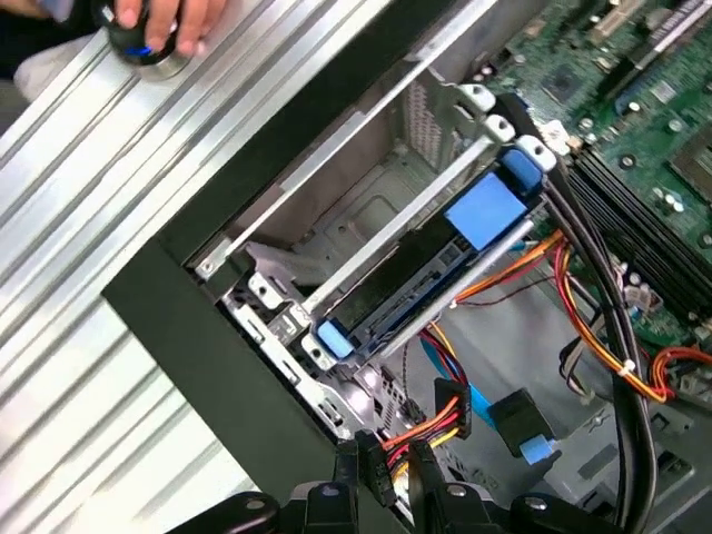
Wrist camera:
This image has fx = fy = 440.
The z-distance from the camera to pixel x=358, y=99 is 175 mm.
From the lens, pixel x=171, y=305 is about 183 mm away.
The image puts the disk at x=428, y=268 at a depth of 188 mm.
